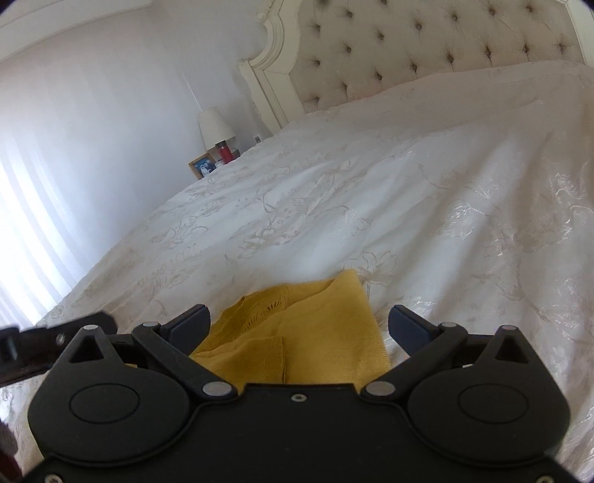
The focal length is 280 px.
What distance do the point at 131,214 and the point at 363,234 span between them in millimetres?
1469

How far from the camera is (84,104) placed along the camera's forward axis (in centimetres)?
107.1

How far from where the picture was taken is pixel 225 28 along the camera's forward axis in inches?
46.48

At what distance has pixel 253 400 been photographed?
5.4cm

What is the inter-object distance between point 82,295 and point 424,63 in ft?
4.364

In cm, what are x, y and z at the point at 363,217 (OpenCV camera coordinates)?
(7.6, -3.5, 32.5)

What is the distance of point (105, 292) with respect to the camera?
0.512 meters

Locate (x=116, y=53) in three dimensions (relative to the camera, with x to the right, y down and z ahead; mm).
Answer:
(-1171, -1228, 1149)

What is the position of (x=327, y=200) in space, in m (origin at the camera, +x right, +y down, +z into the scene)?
(0.038, -0.063, 0.380)

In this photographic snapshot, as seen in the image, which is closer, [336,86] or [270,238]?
[270,238]

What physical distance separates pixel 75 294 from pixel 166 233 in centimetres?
35.2

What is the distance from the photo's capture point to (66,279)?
1.064 m

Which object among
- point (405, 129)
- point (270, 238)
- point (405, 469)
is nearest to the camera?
point (405, 469)

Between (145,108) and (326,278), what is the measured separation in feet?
5.595

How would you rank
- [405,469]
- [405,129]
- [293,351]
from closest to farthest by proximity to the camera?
[405,469]
[293,351]
[405,129]

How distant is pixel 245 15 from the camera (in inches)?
42.12

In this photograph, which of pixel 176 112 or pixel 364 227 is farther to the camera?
pixel 176 112

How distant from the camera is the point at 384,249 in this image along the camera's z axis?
10.83 inches

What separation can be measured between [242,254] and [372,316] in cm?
22.3

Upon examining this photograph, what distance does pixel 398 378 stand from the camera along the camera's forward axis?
0.199ft

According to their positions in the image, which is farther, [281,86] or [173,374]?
[281,86]

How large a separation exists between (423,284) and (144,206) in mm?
1579

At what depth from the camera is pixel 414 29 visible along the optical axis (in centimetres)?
71.4
